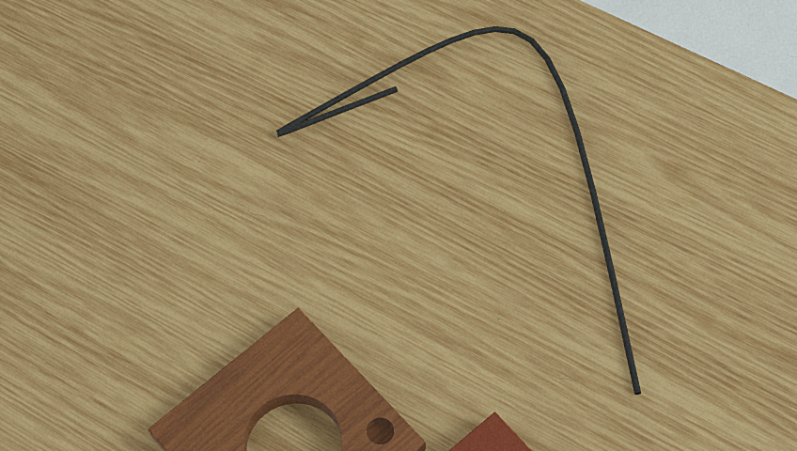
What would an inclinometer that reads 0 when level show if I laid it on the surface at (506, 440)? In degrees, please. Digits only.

0

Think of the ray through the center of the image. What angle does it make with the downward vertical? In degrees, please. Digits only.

27

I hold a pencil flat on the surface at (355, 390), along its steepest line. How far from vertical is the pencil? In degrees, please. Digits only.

90

